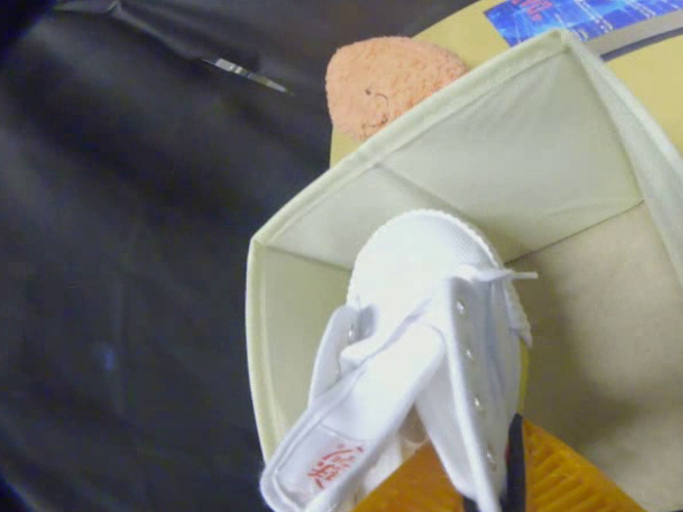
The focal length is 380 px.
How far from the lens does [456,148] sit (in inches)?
5.75

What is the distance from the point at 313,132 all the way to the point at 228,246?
1.070 feet

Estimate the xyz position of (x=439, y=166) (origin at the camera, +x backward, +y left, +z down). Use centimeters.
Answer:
(-15.7, -4.0, -4.5)

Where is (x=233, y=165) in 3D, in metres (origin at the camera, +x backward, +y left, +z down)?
(-0.596, 0.191, -0.167)

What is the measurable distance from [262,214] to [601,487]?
23.62 inches

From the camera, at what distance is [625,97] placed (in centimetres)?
7.3

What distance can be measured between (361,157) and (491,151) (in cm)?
5.5

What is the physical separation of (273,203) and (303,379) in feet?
1.600

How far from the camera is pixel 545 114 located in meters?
0.122

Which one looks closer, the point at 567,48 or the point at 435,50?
the point at 567,48

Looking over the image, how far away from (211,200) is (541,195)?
49.6cm

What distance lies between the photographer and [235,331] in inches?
19.79

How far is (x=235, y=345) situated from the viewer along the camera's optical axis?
1.618 ft

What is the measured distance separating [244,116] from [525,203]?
57.7 centimetres

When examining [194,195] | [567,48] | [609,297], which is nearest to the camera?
[567,48]

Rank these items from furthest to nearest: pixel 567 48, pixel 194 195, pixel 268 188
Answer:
1. pixel 268 188
2. pixel 194 195
3. pixel 567 48

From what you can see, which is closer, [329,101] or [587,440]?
[587,440]

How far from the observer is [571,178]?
159 millimetres

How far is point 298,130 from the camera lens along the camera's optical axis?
0.698 metres

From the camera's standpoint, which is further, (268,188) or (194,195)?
(268,188)

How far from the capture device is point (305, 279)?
21.8cm

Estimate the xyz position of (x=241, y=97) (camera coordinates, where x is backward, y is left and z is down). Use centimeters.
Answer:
(-61.7, 21.1, -31.8)

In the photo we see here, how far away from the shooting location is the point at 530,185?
16.5 centimetres
